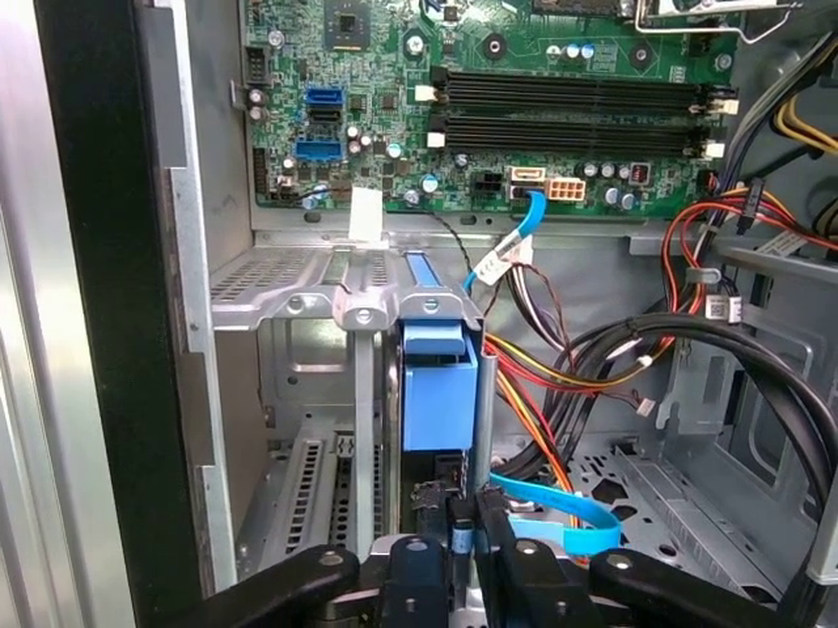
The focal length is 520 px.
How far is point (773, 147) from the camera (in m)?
0.295
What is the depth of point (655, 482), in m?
0.308
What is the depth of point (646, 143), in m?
0.273
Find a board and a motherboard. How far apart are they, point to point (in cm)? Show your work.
Board: pixel (362, 55), depth ≈ 25.6 cm
Motherboard: pixel (455, 105), depth ≈ 25.9 cm
Offset across the image ≈ 5.2 cm
Depth offset = 25.9 − 25.6 = 0.3 cm
Straight-line distance = √(offset across the image² + depth offset²) = √(5.2² + 0.3²) = 5.2 cm
